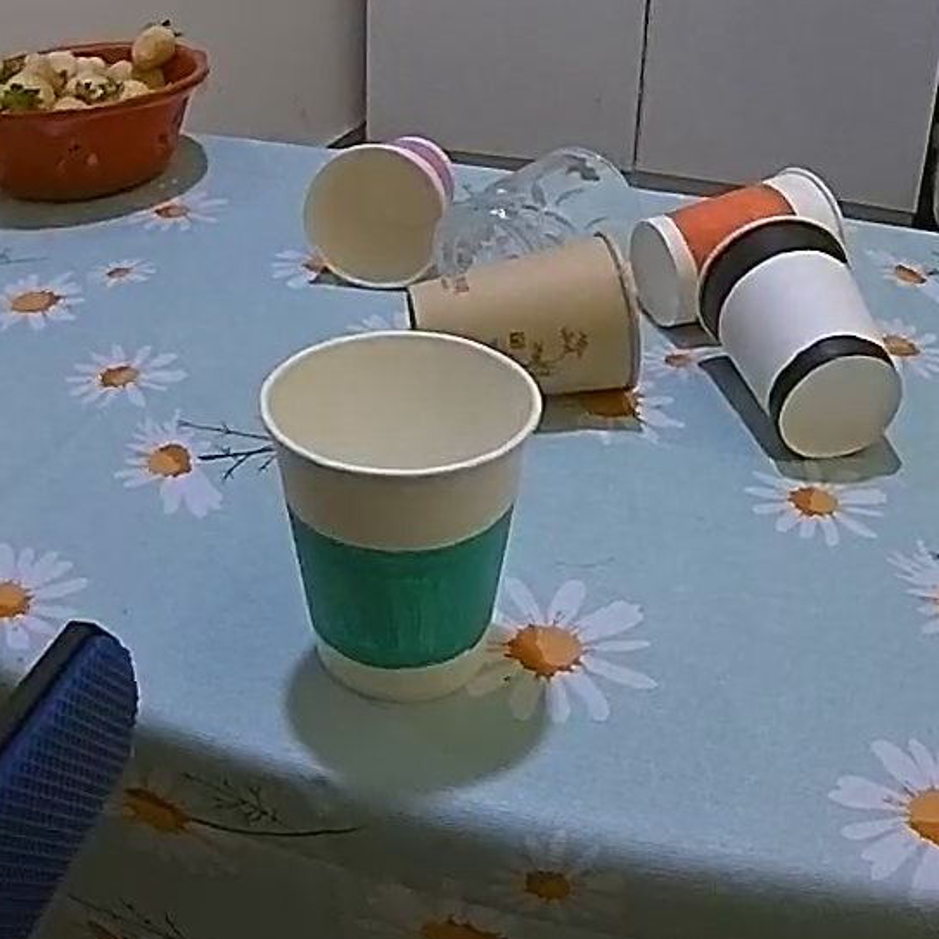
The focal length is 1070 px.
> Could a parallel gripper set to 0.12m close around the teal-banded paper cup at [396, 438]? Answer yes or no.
Yes
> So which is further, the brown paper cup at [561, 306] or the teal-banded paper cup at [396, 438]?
The brown paper cup
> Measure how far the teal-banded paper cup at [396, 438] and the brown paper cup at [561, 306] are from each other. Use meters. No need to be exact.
0.13m
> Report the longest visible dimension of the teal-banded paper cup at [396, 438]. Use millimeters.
106mm
